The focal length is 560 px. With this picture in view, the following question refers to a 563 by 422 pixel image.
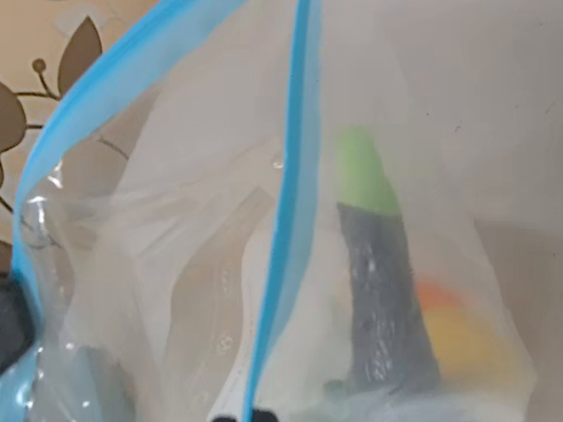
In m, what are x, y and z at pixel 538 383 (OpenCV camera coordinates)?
(0.140, 0.086, 0.332)

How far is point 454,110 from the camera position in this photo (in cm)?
41.8

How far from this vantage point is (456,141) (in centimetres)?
40.9

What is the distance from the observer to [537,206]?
14.17 inches

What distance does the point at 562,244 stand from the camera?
13.53 inches

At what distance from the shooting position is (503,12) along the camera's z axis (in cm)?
41.4

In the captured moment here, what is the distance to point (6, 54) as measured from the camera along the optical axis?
651mm

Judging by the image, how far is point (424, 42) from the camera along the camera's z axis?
453mm

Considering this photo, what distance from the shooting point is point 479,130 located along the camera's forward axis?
40.0 cm

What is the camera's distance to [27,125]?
0.687 meters
